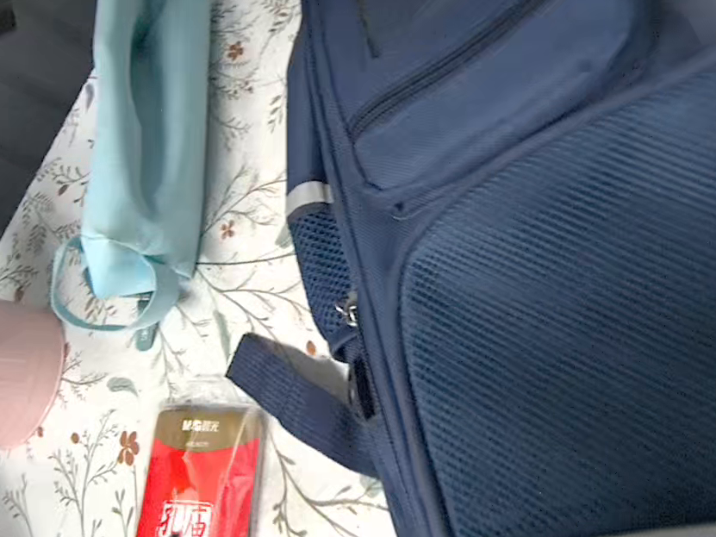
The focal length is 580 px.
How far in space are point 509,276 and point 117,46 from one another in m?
0.309

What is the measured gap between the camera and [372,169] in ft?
0.711

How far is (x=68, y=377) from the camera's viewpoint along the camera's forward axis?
421 millimetres

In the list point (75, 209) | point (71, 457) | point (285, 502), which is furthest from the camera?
point (75, 209)

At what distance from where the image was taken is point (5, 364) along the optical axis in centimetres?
40.0

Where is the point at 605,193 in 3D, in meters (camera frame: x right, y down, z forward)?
(0.070, -0.020, 0.154)

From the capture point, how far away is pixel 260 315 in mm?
341

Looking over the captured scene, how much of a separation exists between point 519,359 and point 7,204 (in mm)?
538

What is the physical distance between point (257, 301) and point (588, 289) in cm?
22.5

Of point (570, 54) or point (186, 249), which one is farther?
point (186, 249)

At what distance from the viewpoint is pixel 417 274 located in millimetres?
181

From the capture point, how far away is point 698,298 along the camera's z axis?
138 mm

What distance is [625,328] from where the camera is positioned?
0.149 meters

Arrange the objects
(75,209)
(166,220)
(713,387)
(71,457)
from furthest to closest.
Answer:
(75,209), (71,457), (166,220), (713,387)

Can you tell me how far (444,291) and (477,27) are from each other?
0.093 metres

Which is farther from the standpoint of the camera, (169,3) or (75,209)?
(75,209)

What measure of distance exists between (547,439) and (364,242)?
0.323 feet

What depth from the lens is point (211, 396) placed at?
0.344m

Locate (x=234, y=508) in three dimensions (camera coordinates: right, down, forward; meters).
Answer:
(-0.058, 0.111, 0.306)

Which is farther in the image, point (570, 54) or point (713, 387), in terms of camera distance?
point (570, 54)

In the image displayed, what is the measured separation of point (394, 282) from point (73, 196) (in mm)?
366

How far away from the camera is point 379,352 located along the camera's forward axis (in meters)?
0.200

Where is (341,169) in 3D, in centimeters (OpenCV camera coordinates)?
(-0.5, -3.8, 24.1)
